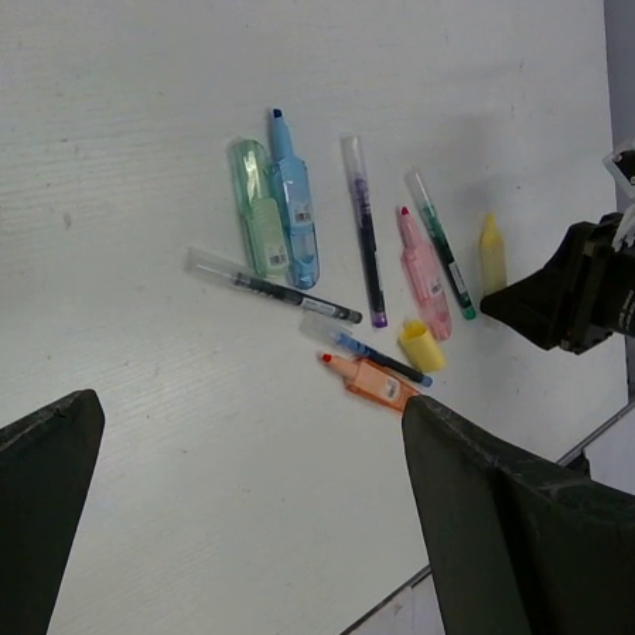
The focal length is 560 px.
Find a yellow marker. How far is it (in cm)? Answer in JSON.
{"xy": [492, 251], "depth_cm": 50.0}
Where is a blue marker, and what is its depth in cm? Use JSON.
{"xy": [287, 173], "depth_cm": 35.5}
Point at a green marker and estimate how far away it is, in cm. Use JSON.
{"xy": [429, 212], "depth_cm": 44.5}
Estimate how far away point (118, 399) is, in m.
0.32
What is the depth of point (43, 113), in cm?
28.2
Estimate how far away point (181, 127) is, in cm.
32.5
